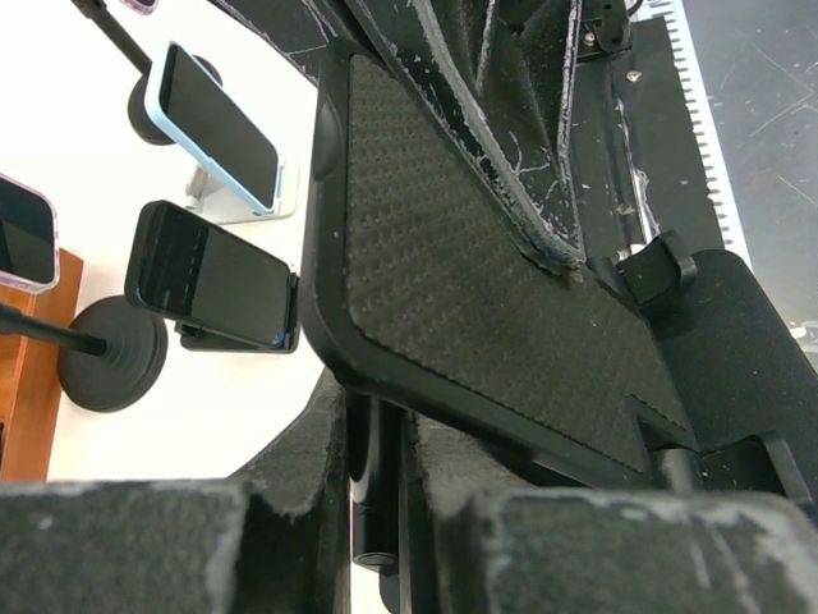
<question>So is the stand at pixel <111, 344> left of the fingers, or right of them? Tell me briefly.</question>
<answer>Looks like left.</answer>
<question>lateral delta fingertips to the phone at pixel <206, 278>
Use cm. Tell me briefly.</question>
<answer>Something like 12 centimeters to the left.</answer>
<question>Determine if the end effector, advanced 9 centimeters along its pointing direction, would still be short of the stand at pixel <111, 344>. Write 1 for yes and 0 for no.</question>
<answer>1</answer>
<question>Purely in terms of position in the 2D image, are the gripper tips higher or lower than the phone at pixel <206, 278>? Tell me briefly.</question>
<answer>In the 2D image, the gripper tips appear lower than the phone at pixel <206, 278>.</answer>
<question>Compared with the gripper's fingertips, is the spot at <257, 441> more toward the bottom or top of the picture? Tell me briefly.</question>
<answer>The spot at <257, 441> is nearer the bottom of the picture than the gripper's fingertips.</answer>
